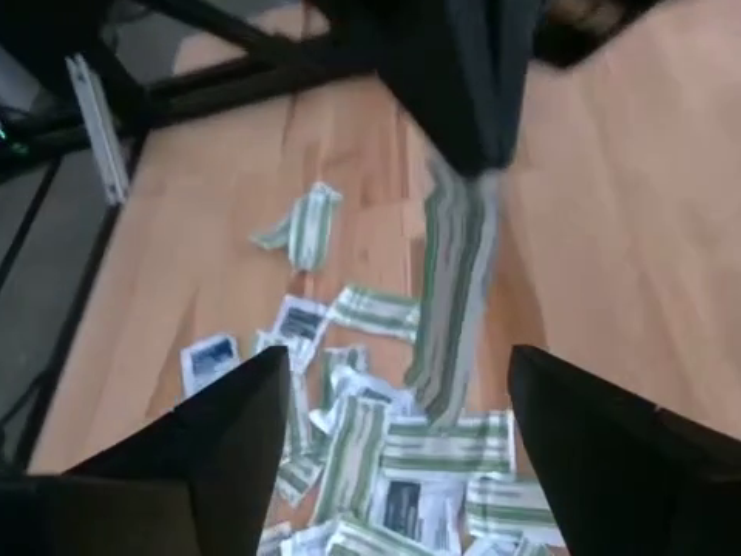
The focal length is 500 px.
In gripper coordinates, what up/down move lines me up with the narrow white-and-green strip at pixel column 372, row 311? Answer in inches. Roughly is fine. Down by 4 inches
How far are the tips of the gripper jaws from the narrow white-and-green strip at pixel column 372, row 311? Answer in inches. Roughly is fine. Approx. 11 inches
